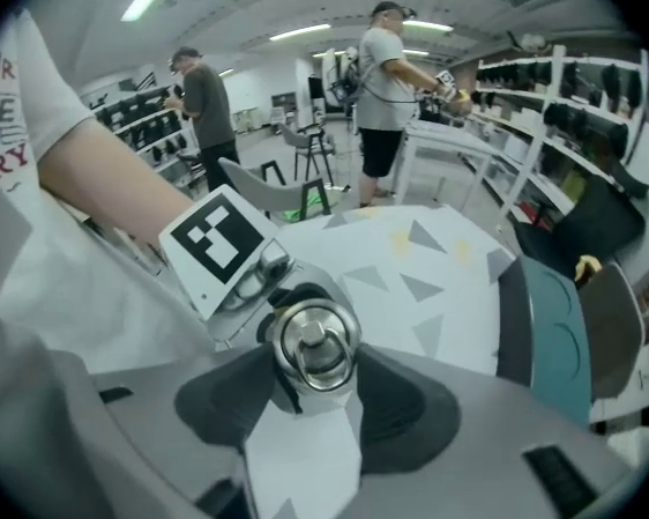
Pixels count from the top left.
- viewer distance to the steel lid at (314, 338): 9 centimeters.
- depth reading for pixel (280, 386): 12 centimeters.
- 3D dist pixel (186, 227) to the steel lid at (314, 338): 11 centimeters.
- pixel (312, 139) or pixel (291, 325) farther away: Pixel (312, 139).
